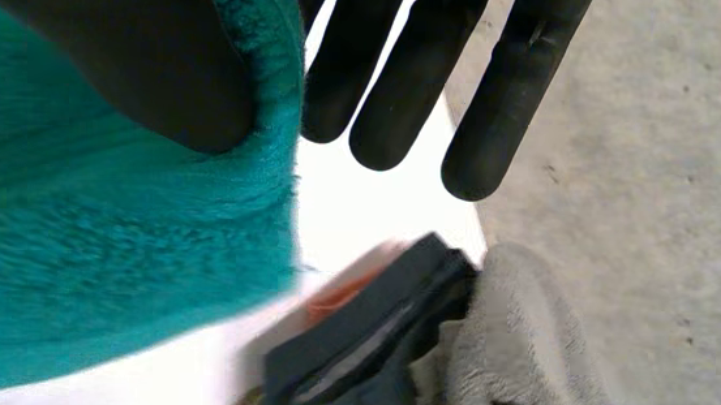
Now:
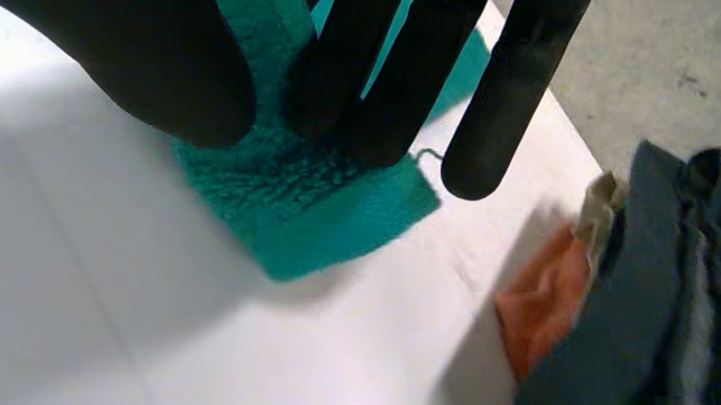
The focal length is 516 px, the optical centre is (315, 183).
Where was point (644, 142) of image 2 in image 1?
[432, 233]
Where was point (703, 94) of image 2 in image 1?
[556, 181]
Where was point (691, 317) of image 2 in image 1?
[364, 343]
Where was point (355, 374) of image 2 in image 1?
[202, 329]
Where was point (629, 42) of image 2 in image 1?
hidden
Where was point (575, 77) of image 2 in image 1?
hidden
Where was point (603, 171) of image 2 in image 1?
[477, 213]
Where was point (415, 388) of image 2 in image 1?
[235, 342]
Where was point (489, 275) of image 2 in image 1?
[316, 286]
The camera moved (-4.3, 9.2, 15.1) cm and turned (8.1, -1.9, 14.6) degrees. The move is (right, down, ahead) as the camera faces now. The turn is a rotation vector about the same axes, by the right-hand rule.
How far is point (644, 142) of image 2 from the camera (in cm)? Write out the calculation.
Match in image 1: (432, 233)
Lens distortion: small
With the camera's turn undone = (432, 233) rotated by (-8.1, 1.9, -14.6) degrees = (471, 273)
Disparity in x = 471 - 644 = -173 px
Pixels from centre = 471 - 315 = 156 px
Depth = (focal length * move right - pixels from centre * move ahead) / disparity = (516 * (-4.3) - 156 * 15.1) / (-173) = (-2218.8 - 2355.6) / (-173) = -4574.4 / (-173) = 26.4 cm
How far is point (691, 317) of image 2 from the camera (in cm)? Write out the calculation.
Match in image 1: (364, 343)
Lens distortion: small
With the camera's turn undone = (364, 343) rotated by (-8.1, 1.9, -14.6) degrees = (435, 406)
Disparity in x = 435 - 691 = -256 px
Pixels from centre = 435 - 315 = 120 px
Depth = (focal length * move right - pixels from centre * move ahead) / disparity = (516 * (-4.3) - 120 * 15.1) / (-256) = (-2218.8 - 1812) / (-256) = -4030.8 / (-256) = 15.7 cm
